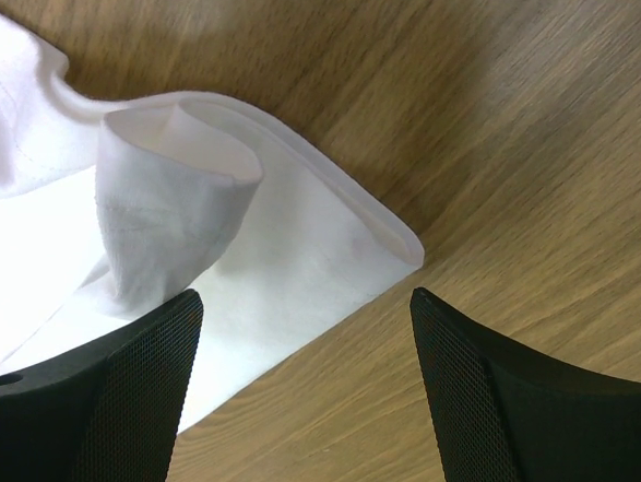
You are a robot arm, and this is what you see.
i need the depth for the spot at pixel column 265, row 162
About 12.9cm

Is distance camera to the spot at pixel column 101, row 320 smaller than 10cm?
No

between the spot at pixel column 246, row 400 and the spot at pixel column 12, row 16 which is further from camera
The spot at pixel column 246, row 400

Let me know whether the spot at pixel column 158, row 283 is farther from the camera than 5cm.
Yes

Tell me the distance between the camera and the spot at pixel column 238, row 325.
About 17.8cm

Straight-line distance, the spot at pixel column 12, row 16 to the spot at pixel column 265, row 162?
About 8.0cm

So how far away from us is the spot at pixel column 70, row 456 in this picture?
About 7.2cm

